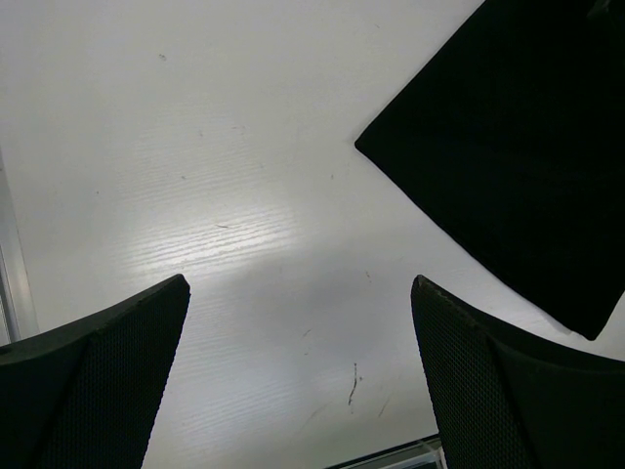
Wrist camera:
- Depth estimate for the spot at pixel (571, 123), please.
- approx. 403 mm
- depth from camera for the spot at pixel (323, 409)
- approx. 362 mm
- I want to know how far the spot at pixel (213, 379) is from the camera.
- approx. 350 mm
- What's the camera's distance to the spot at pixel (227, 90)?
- approx. 365 mm
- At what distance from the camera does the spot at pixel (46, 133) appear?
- approx. 342 mm
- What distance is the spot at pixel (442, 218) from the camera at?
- approx. 382 mm
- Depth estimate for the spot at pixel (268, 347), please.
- approx. 358 mm
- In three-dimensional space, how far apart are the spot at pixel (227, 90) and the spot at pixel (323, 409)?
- approx. 317 mm
